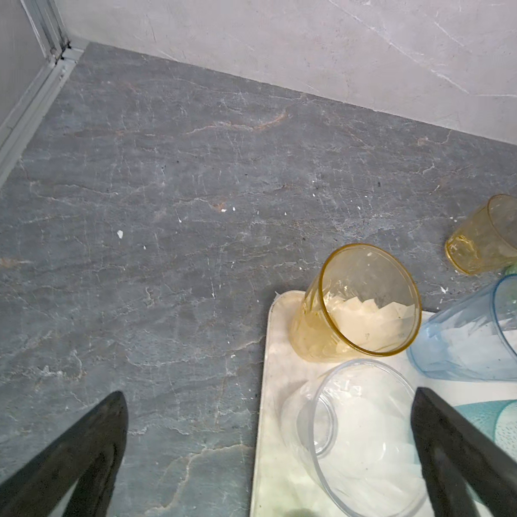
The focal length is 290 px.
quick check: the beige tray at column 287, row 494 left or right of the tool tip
I'd say right.
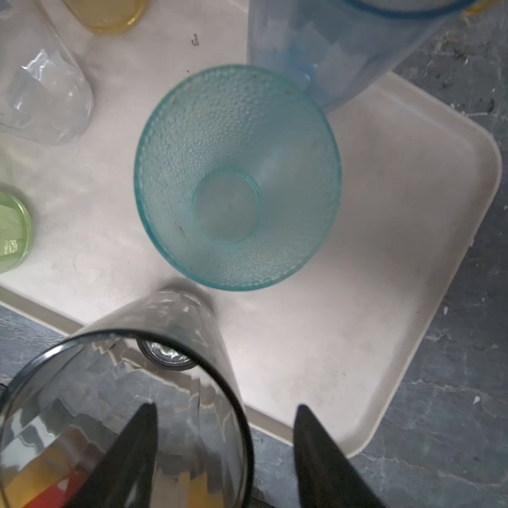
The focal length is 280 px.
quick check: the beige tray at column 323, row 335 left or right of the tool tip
I'd say right.
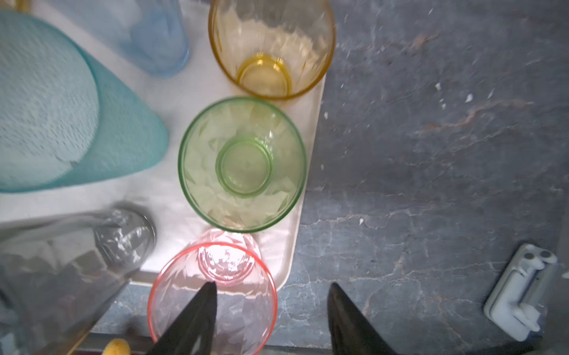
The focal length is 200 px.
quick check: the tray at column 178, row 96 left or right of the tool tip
I'd say left.
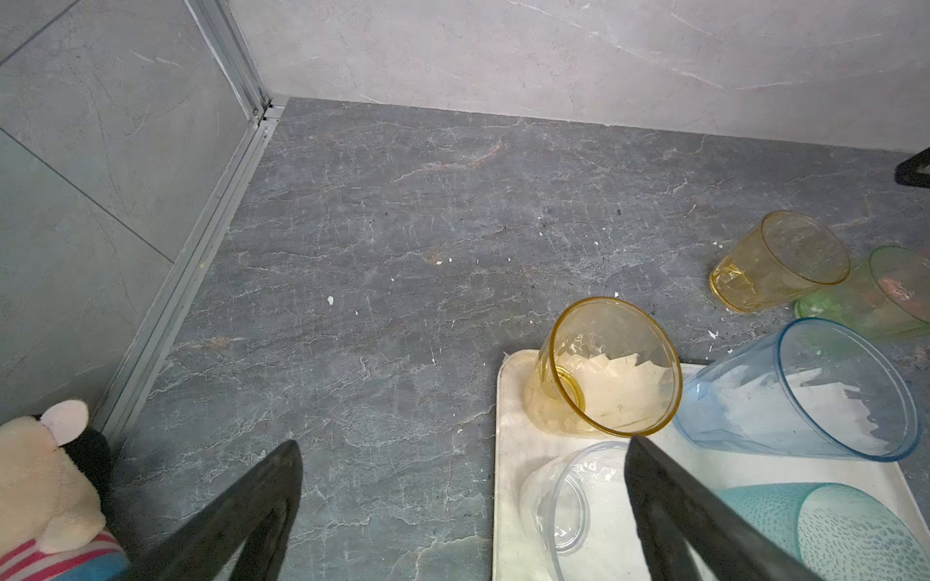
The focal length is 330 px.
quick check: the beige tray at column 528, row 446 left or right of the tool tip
I'd say right.
